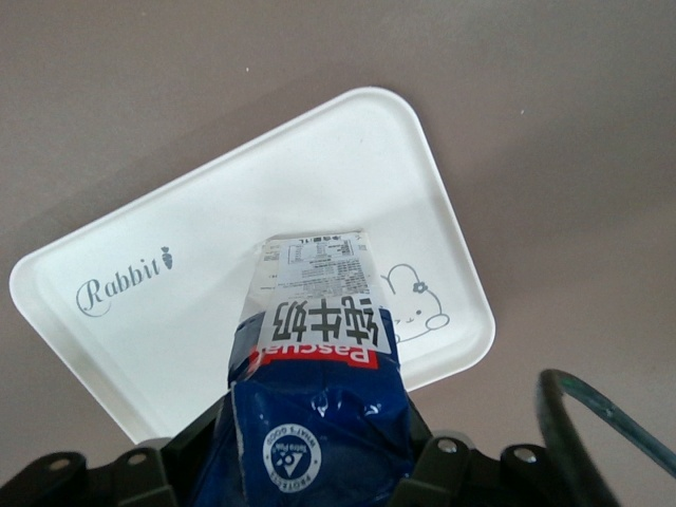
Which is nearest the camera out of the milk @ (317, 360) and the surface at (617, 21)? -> the milk @ (317, 360)
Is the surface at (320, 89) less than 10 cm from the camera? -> nope
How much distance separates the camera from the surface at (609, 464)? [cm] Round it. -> 37 cm
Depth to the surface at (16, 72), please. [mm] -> 245 mm
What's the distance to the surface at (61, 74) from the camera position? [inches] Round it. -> 10 in
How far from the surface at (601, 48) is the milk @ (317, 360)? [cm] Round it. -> 26 cm
